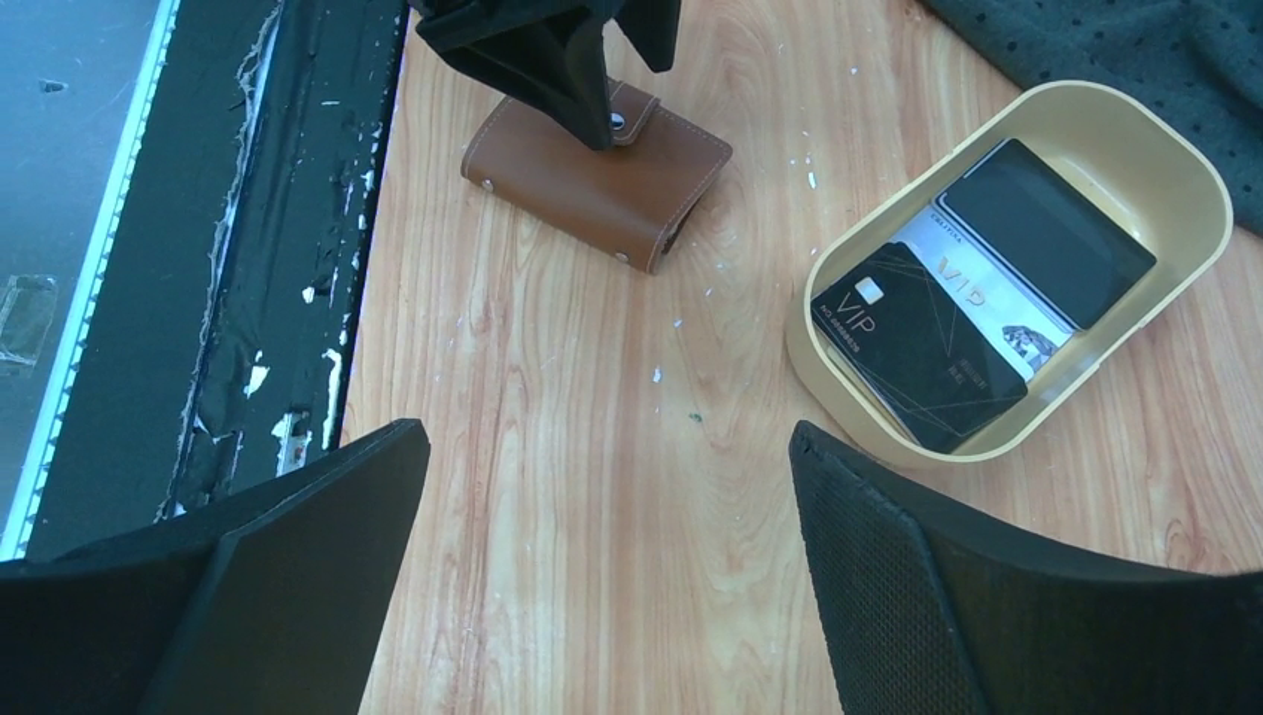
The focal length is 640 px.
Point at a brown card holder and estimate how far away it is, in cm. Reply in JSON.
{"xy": [615, 194], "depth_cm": 28.4}
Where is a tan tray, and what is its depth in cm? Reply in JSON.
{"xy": [1111, 148], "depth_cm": 29.4}
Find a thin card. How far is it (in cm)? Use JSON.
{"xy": [1023, 334], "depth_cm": 28.3}
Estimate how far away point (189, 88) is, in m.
0.323
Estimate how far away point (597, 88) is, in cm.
23.0
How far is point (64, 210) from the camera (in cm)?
30.4
